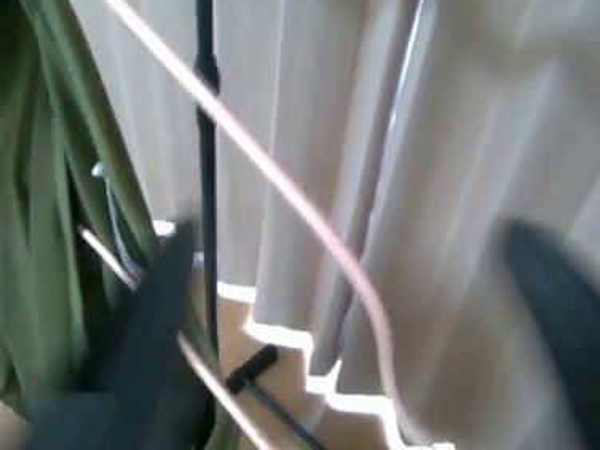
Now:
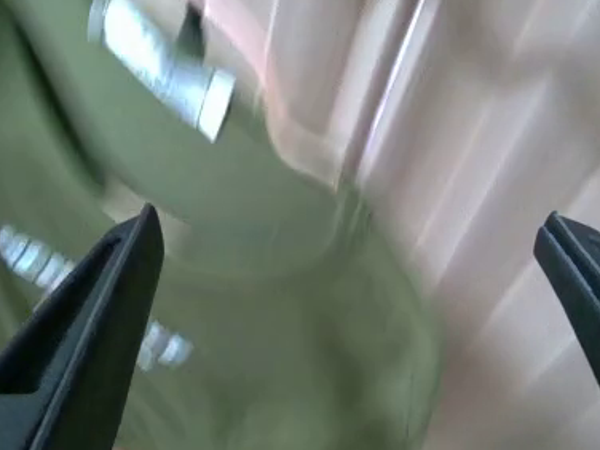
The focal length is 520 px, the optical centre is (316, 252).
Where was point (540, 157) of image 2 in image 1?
[556, 142]
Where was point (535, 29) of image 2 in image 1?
[533, 21]
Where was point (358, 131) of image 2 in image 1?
[374, 142]
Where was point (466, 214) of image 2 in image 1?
[491, 208]
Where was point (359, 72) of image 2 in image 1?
[368, 86]
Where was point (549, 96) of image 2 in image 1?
[557, 82]
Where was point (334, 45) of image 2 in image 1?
[340, 64]
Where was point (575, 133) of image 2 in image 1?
[587, 114]
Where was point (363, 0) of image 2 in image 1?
[362, 18]
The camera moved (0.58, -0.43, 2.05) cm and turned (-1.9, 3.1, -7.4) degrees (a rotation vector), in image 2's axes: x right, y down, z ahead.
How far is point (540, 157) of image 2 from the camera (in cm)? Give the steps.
Same point in image 1: (556, 142)
Lens distortion: small
Corrected for the turn = (556, 142) rotated by (1.9, -3.1, 7.4) degrees = (537, 156)
Shift in x = 537 − 540 = -3 px, too small to triangulate
Depth ≈ 60.7 cm
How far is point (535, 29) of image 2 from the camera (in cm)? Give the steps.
Same point in image 1: (533, 21)
Lens distortion: small
Corrected for the turn = (533, 21) rotated by (1.9, -3.1, 7.4) degrees = (532, 34)
Shift in y = 34 − 29 = 5 px, too small to triangulate
Depth ≈ 53.7 cm
